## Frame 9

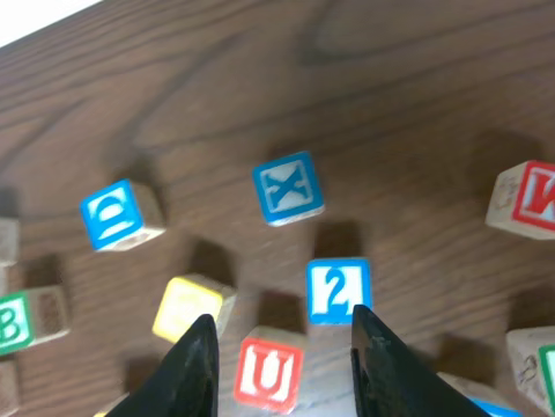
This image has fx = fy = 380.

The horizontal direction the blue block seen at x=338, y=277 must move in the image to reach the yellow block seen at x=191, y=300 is left.
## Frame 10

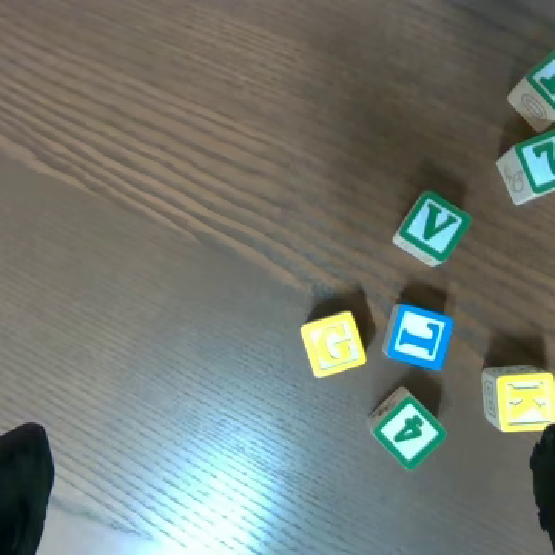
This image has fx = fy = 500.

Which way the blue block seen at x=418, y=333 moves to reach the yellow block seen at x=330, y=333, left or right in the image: left.
